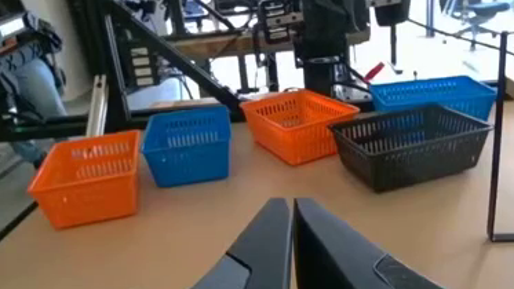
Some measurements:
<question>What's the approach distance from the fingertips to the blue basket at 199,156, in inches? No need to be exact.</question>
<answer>The blue basket at 199,156: 16 inches.</answer>
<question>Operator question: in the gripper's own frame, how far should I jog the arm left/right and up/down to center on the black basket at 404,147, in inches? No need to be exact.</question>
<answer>In the gripper's own frame, pointing the fingers straight at the black basket at 404,147 calls for a shift of 6 inches right and 4 inches down.</answer>
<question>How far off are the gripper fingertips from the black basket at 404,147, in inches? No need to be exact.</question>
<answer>The fingertips are 15 inches from the black basket at 404,147.</answer>
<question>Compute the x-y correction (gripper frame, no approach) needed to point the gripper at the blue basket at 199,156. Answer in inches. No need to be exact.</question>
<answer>The sideways and vertical offset from the gripper's axis to the blue basket at 199,156 is 3 inches left and 6 inches down.</answer>
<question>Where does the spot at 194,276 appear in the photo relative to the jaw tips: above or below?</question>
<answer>In the photo, the spot at 194,276 is below the jaw tips.</answer>
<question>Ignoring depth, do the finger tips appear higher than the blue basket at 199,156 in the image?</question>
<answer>No.</answer>
